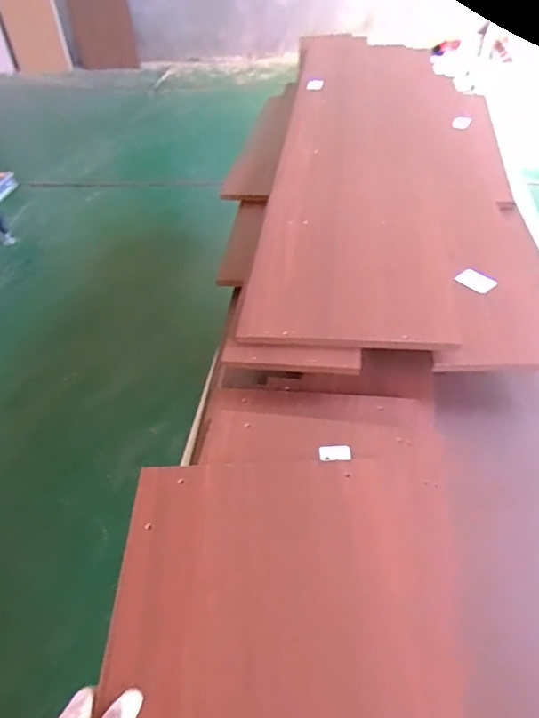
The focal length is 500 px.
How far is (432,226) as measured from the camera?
1.04 meters

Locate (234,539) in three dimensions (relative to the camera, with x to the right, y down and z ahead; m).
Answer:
(-0.043, 0.221, 0.609)

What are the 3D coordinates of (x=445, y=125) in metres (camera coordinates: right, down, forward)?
(0.517, -0.687, 1.465)

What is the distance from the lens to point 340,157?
4.029ft

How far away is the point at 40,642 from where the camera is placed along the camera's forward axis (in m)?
1.43

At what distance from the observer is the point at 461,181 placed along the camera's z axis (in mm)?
1208

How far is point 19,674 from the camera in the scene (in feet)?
4.57

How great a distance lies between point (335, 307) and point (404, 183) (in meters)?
0.48

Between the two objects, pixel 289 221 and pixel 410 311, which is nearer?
pixel 410 311

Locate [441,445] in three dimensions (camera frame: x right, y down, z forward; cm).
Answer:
(25.4, 12.8, 73.6)

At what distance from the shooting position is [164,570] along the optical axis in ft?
1.95

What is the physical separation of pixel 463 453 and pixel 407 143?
3.075 ft

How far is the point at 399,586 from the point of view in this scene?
1.908 feet

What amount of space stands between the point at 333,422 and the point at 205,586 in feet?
0.96

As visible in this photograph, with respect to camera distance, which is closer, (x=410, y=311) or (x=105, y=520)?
(x=410, y=311)

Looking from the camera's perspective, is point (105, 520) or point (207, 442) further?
point (105, 520)

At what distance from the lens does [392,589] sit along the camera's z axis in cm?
58.0

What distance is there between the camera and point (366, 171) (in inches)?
46.28

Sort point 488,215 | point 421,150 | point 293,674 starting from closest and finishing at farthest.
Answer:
point 293,674 < point 488,215 < point 421,150

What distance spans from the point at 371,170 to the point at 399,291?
44.2 centimetres

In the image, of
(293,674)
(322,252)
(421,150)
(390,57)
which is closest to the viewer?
(293,674)

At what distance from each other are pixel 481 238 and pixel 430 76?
104.8 centimetres

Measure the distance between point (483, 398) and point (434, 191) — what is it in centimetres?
56.3
